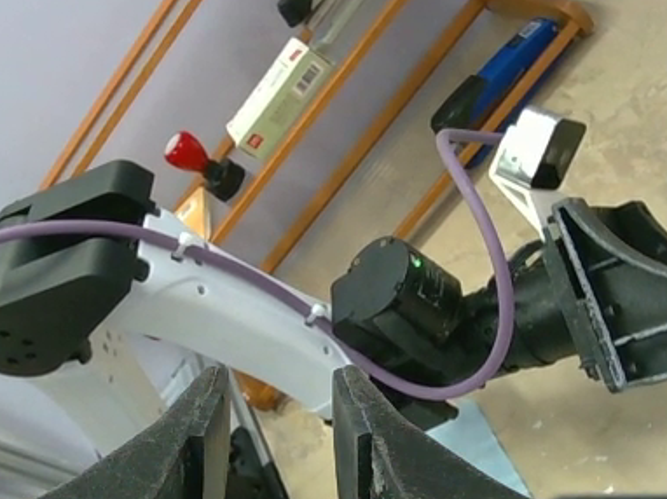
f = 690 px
Camera-to-surface at <561, 482> range (inches)? A rough figure will do.

18

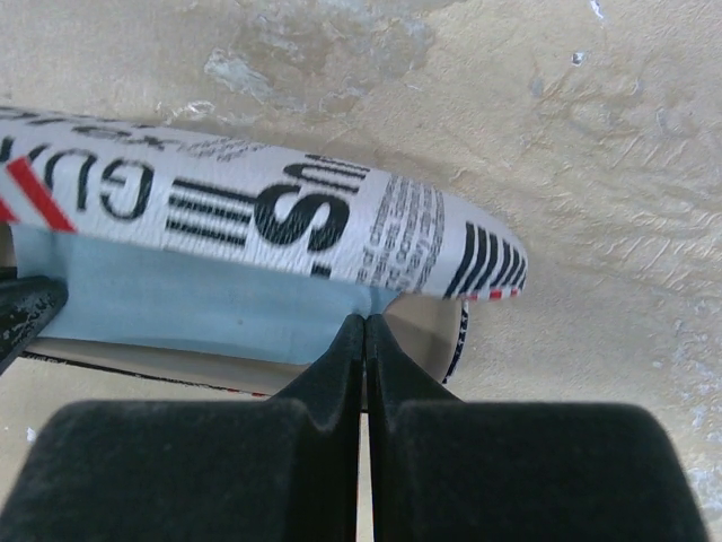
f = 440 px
Camera-to-surface at <631, 316> range (inches)? A rough figure will do.

6

